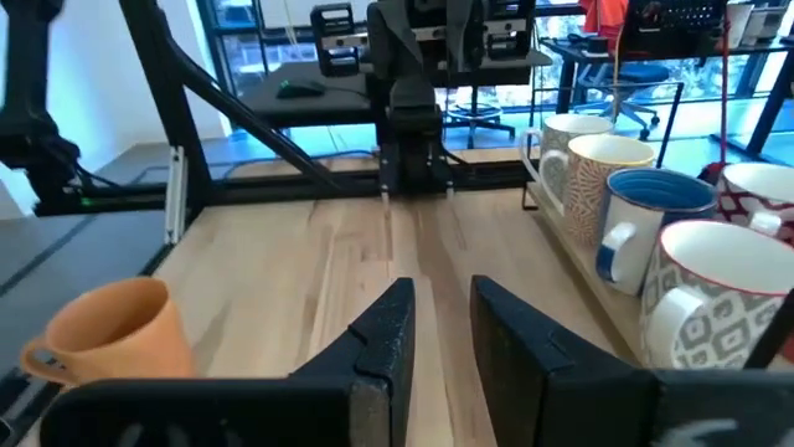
Tearing strips off a print of this image starting at its top, which of the grey-patterned white mug near (x=721, y=278) or the blue mug near (x=654, y=198) is torn away first?
Answer: the blue mug
Which sideways error, right or left from the camera's view, does the handle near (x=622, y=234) have when the gripper is the reference?
Answer: right
